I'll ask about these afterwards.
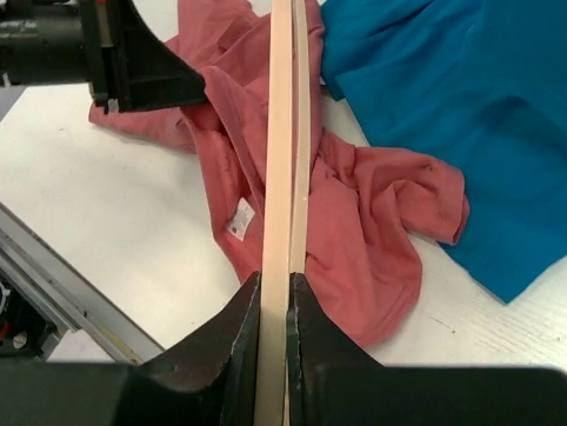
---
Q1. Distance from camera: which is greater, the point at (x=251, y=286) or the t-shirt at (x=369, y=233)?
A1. That would be the t-shirt at (x=369, y=233).

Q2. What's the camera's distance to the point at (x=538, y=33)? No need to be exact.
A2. I'd estimate 0.23 m.

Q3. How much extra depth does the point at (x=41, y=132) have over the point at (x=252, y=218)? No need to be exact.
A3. My estimate is 0.28 m.

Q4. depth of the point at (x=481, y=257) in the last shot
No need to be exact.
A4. It's about 0.36 m away.

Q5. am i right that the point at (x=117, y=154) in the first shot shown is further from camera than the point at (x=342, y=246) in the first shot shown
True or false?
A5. True

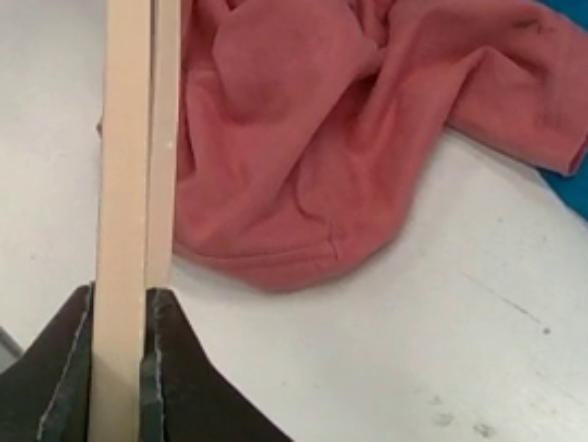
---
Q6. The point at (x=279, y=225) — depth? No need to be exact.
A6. The point at (x=279, y=225) sits about 0.38 m away.

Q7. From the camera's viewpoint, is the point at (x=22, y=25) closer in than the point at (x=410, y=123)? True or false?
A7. False

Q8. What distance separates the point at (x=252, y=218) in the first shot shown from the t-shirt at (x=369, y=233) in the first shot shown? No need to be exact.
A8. Best guess: 0.11 m.

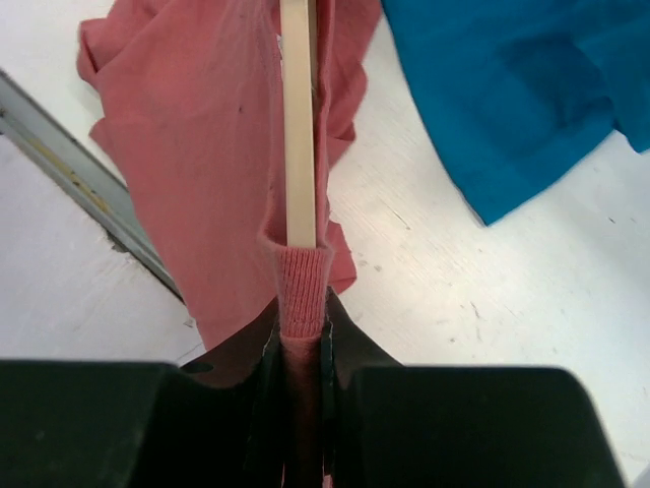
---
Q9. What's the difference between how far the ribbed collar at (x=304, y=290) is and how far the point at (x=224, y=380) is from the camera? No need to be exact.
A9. Roughly 0.03 m.

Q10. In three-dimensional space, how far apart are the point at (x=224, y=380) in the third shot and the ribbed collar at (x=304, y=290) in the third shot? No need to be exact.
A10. It comes to 0.03 m.

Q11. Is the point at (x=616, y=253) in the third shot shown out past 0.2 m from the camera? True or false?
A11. True

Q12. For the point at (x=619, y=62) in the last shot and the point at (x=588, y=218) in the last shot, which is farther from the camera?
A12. Probably the point at (x=588, y=218) in the last shot.

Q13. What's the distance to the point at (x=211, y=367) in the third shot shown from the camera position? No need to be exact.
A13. 0.07 m or so.

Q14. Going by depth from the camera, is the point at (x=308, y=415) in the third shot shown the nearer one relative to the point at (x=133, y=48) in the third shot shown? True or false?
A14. True

